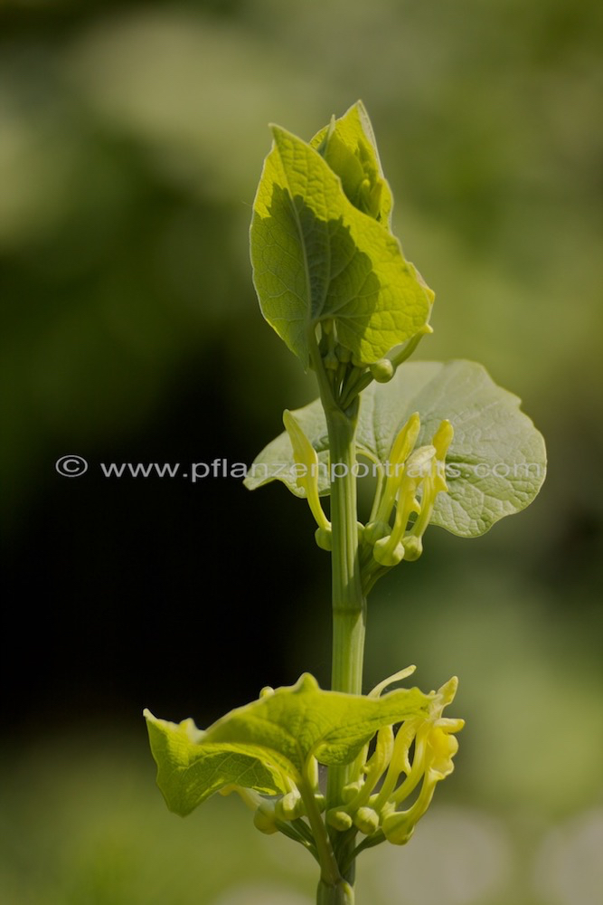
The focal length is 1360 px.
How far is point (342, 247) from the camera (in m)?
0.227
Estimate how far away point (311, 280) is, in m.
0.233
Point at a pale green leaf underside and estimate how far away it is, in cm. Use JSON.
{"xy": [473, 451], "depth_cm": 26.8}
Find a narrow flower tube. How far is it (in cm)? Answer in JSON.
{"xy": [306, 468], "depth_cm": 25.2}
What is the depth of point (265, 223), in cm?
23.7
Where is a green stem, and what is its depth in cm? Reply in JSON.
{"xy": [342, 600], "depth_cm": 23.9}
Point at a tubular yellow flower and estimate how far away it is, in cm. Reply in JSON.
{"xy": [424, 765], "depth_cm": 24.4}
